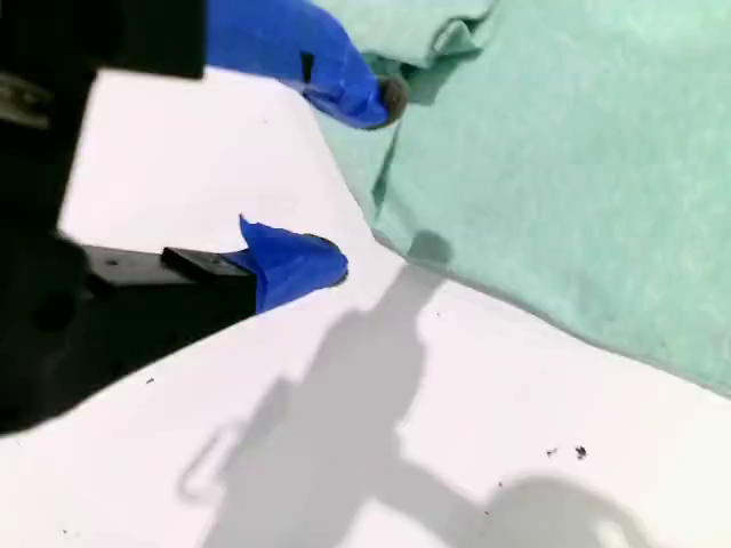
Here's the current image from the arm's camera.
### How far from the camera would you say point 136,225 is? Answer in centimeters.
I'd say 26.8 cm.

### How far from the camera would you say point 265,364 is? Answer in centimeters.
I'd say 20.1 cm.

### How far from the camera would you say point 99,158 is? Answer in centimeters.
I'd say 30.5 cm.

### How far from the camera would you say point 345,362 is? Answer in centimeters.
I'd say 18.8 cm.

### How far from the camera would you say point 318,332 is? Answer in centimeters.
I'd say 19.7 cm.

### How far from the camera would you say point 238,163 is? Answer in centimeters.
I'd say 24.7 cm.

